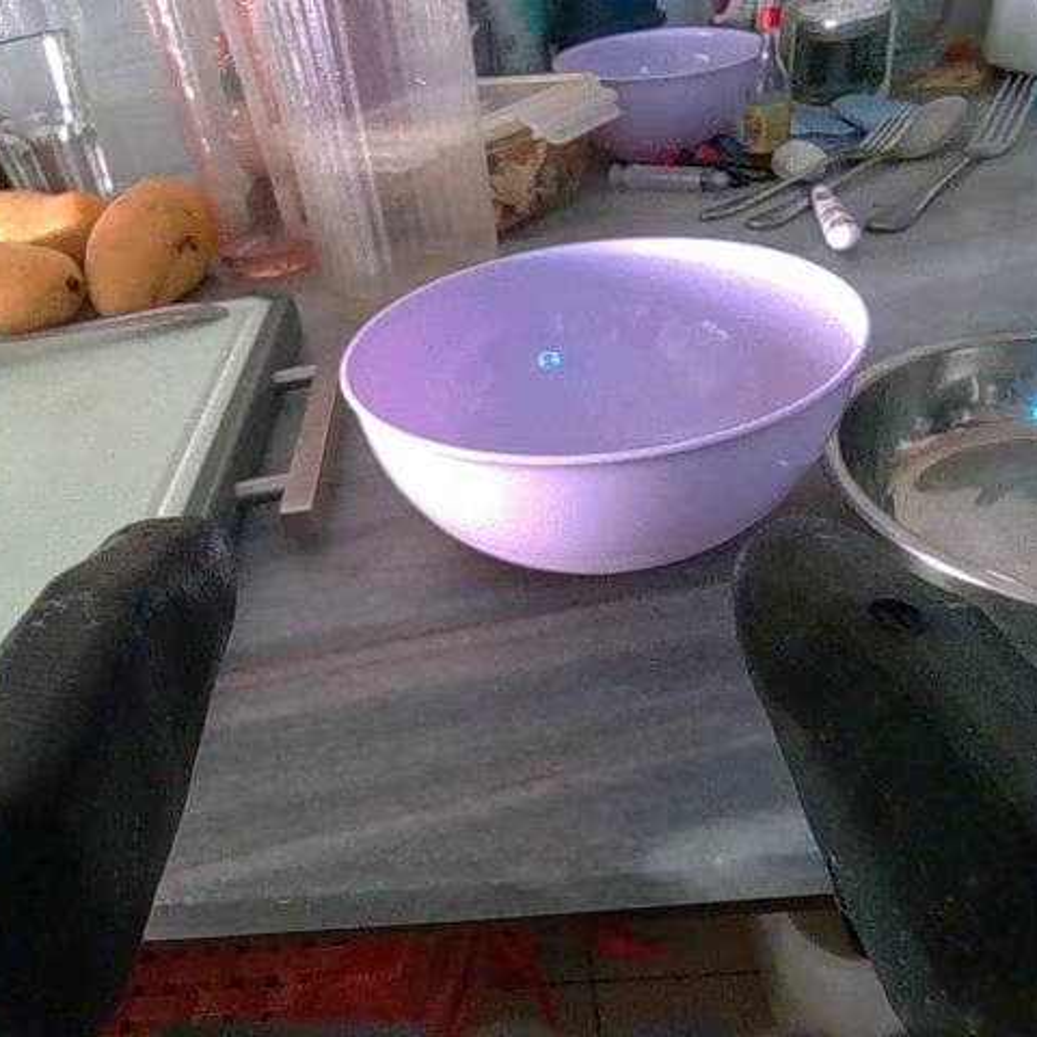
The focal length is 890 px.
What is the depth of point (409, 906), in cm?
18.4
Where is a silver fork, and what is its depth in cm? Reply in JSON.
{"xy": [999, 128], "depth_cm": 50.8}
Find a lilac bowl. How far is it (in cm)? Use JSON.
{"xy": [595, 405], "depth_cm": 28.3}
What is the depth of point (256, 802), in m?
0.205
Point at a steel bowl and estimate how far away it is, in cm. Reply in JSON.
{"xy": [971, 452], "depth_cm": 24.7}
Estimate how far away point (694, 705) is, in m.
0.205
